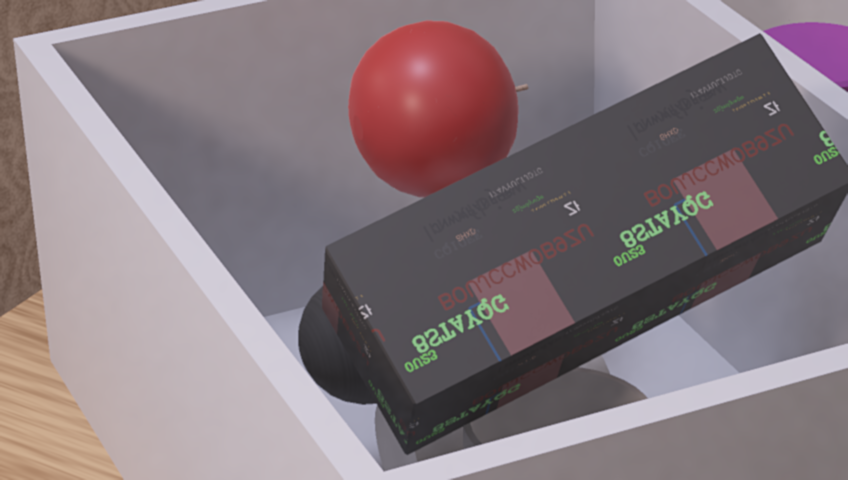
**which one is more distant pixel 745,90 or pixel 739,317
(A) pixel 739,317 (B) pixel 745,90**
A

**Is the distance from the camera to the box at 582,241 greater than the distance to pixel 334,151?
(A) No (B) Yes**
A

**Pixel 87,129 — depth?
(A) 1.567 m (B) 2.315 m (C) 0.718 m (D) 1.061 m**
D

